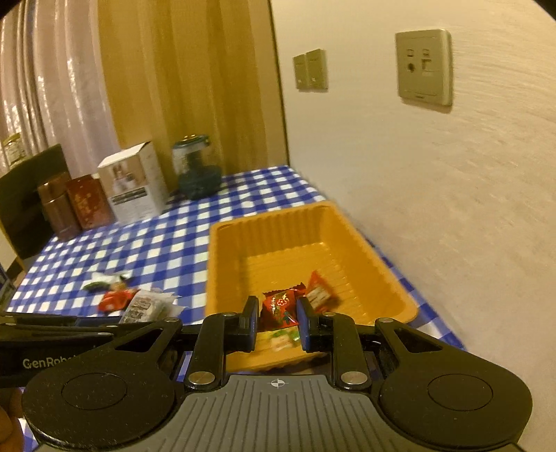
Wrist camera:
Is point (x=406, y=163) or point (x=223, y=125) the nearer one? point (x=406, y=163)
Is it more than 10 inches from the camera to point (x=214, y=207)? yes
What's the distance from my viewpoint to point (x=184, y=303) in inches? Round it. Digits only. 15
Find the real distance, not the image one, between point (x=406, y=163) and point (x=214, y=207). In inches, please. Round it. Digits only. 18
Can you see whether point (x=399, y=142) or point (x=122, y=269) is farther from the camera? point (x=122, y=269)
